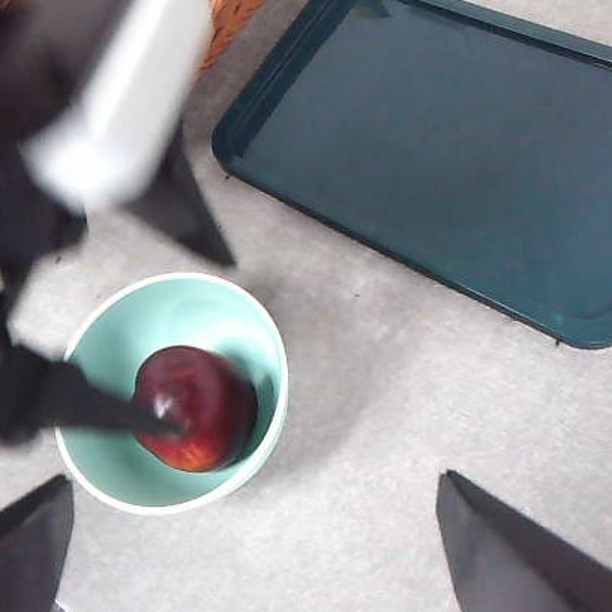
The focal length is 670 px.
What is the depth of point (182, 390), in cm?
31.3
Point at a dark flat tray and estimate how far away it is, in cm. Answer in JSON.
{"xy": [483, 141], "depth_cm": 38.0}
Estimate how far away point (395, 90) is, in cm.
40.9
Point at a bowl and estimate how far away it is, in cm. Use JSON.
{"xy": [116, 492], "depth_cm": 30.3}
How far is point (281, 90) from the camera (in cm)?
43.4
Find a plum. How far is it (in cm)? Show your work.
Pixel: (200, 410)
Endpoints: (184, 470), (204, 350)
Size in the image = sqrt((204 - 184)^2 + (470 - 350)^2) = 122 px
Actual size ≈ 5.8 cm
Distance = focal length * actual size / size in the image = 670 * 5.8 / 122 = 31.9 cm
